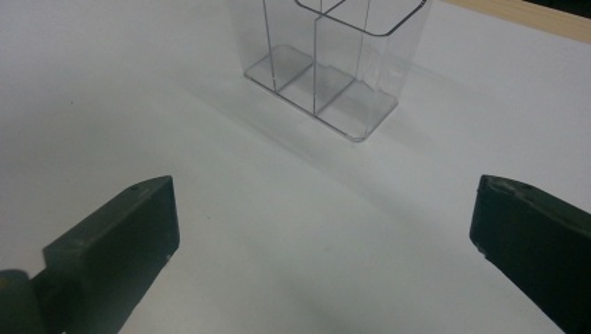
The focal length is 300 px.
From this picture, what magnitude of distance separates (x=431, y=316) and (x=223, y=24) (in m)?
0.314

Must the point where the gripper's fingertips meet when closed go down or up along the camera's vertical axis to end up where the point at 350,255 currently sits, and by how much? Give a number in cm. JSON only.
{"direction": "down", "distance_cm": 4.5}

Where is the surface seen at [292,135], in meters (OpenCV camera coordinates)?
(-0.002, -0.023, 0.227)

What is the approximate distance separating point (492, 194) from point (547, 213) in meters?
0.014

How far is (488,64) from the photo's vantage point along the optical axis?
0.262 meters

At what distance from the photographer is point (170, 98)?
255 mm

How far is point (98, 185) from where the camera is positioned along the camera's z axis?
0.684ft

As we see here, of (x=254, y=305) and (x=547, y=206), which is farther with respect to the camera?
(x=254, y=305)

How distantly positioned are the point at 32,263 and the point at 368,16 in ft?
0.893

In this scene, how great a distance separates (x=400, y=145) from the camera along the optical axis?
21.7 centimetres

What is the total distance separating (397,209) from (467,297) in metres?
0.059

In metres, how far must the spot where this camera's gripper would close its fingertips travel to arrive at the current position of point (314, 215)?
0.081

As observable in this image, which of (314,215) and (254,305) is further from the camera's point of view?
(314,215)

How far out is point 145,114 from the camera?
9.66 inches

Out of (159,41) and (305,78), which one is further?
(159,41)

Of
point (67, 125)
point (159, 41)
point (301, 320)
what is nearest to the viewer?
point (301, 320)

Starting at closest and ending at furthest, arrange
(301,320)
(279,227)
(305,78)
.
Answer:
(301,320) → (279,227) → (305,78)

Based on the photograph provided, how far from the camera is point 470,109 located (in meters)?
0.234

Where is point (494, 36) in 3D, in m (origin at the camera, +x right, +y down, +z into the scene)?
(0.188, -0.123, 0.284)

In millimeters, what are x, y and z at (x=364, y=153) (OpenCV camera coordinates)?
(49, -9, 214)

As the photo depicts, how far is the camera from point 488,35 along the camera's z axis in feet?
0.936

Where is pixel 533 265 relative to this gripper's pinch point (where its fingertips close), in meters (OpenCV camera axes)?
(0.046, 0.016, -0.043)

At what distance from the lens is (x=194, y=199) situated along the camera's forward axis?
7.85 inches

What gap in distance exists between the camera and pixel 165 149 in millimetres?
224

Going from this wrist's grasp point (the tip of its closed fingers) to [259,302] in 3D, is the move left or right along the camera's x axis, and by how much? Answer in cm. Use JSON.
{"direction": "left", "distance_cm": 2.8}

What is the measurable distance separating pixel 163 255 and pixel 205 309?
0.098 meters

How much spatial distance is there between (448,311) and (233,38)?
0.287 meters
